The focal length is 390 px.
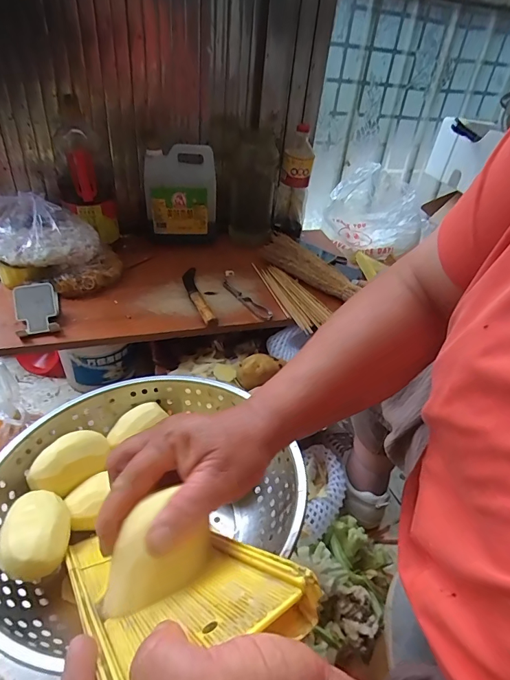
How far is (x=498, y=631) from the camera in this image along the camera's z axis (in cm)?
18.3

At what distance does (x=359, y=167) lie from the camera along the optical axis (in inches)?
44.28

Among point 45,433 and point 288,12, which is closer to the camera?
point 45,433

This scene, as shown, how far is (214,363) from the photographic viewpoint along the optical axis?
75.5 centimetres

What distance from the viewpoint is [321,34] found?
90.0 cm

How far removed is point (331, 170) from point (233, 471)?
1.066m

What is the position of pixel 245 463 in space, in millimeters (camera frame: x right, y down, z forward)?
(-6, 85, 271)

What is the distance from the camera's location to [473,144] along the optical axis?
1.012 meters

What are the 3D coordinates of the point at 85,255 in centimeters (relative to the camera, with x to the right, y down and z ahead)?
(-33.7, -16.7, 78.1)

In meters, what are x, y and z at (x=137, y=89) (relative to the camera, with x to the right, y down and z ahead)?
(-0.296, -0.632, 0.991)

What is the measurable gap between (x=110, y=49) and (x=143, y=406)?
2.964 ft

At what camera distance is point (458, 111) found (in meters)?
1.159

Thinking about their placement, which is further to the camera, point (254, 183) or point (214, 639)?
point (254, 183)

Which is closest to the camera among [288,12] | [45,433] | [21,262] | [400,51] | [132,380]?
[45,433]

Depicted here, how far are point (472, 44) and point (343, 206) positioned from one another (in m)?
0.525

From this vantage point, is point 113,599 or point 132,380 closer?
point 113,599

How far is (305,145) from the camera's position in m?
0.920

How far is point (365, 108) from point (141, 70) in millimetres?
589

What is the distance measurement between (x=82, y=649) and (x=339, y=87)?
118.1 centimetres

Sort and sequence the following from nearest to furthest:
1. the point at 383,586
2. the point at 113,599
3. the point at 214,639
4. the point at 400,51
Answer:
the point at 214,639 < the point at 113,599 < the point at 383,586 < the point at 400,51

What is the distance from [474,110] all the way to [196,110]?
0.828 m

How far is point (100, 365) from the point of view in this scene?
88.2 cm

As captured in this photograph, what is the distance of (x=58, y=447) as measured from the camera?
46.0cm
